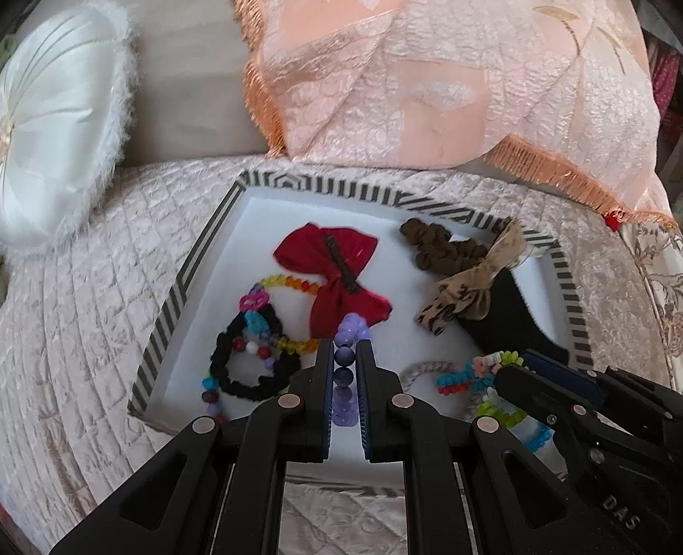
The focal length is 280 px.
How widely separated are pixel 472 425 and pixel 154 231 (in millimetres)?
313

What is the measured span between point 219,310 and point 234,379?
0.06 meters

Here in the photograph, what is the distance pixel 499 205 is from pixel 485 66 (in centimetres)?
17.8

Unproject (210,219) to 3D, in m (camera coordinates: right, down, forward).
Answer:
(-0.105, -0.046, 0.201)

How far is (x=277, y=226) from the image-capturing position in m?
0.25

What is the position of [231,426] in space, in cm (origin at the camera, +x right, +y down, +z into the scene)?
(-3.3, 4.5, 7.0)

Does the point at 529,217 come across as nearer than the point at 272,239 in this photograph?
No

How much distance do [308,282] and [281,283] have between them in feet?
0.07

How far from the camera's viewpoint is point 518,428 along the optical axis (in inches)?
5.89

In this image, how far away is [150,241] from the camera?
23.8 cm

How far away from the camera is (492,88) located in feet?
0.74

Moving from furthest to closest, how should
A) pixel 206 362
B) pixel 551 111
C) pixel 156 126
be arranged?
1. pixel 156 126
2. pixel 551 111
3. pixel 206 362

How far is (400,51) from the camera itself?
0.738ft

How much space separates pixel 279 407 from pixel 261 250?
0.18m

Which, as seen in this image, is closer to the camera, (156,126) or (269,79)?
(269,79)

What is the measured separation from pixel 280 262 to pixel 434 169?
0.24 meters

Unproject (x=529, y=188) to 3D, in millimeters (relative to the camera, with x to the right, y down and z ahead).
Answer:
(290, -139, 341)

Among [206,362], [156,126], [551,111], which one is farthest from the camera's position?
[156,126]

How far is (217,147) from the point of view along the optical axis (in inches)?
13.50

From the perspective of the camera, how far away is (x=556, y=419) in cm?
8.1

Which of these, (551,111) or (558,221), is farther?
(558,221)

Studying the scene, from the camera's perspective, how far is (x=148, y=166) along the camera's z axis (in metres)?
0.33

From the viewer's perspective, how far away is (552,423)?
82mm
